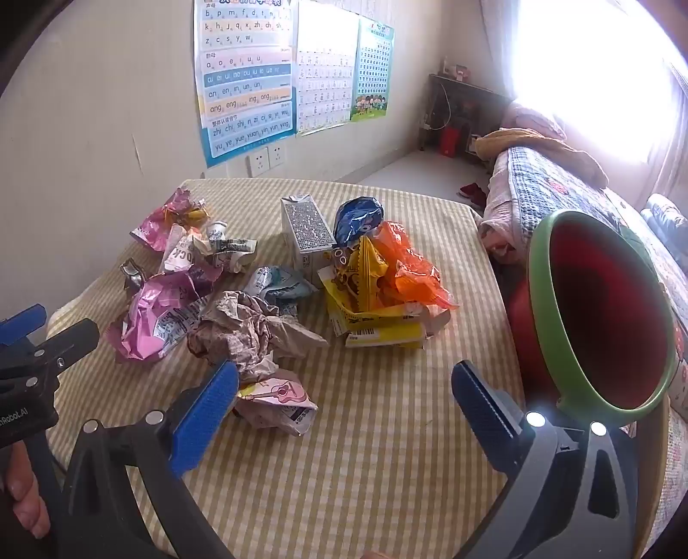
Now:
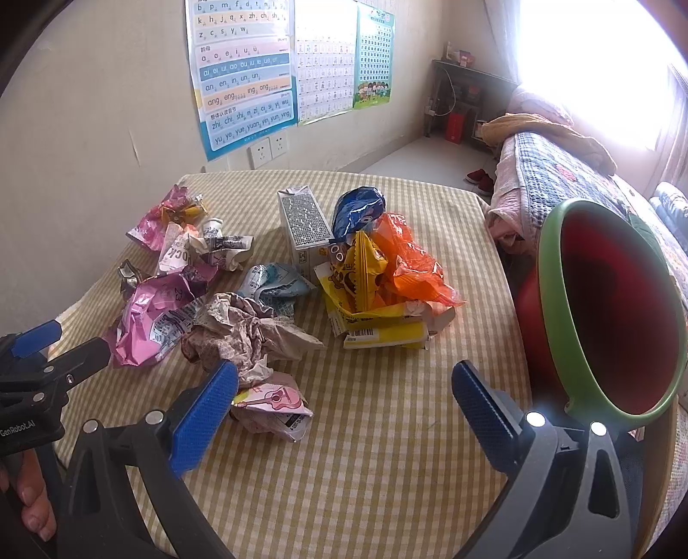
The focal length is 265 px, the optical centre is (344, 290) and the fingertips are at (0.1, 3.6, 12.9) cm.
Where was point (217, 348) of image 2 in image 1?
[226, 342]
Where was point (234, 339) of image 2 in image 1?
[242, 334]
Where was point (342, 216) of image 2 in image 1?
[343, 223]
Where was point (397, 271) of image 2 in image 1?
[399, 273]
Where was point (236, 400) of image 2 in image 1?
[243, 394]
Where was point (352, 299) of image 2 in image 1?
[354, 300]
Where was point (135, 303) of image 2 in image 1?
[142, 298]
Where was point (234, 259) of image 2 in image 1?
[239, 261]
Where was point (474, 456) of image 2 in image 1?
[471, 451]
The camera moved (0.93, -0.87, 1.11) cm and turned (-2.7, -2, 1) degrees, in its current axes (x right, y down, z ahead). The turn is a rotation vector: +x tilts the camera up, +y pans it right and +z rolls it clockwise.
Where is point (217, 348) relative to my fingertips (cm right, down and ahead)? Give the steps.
Match in image 1: (226, 342)
Lens distortion: too large to triangulate
Estimated depth ≈ 14.5 cm
Right of the camera ≈ -7.7 cm
Down from the camera ≈ 3.6 cm
From the fingertips = (right, down, depth) - fingertips = (-7.7, 3.6, 14.5) - (0.1, 3.6, 12.9) = (-7.8, 0.0, 1.6) cm
Between the fingers? no
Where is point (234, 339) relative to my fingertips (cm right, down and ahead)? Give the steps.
Match in image 1: (242, 334)
Lens distortion: too large to triangulate
Estimated depth ≈ 15.6 cm
Right of the camera ≈ -7.0 cm
Down from the camera ≈ 3.1 cm
From the fingertips = (right, down, depth) - fingertips = (-7.0, 3.1, 15.6) - (0.1, 3.6, 12.9) = (-7.1, -0.5, 2.7) cm
Between the fingers? no
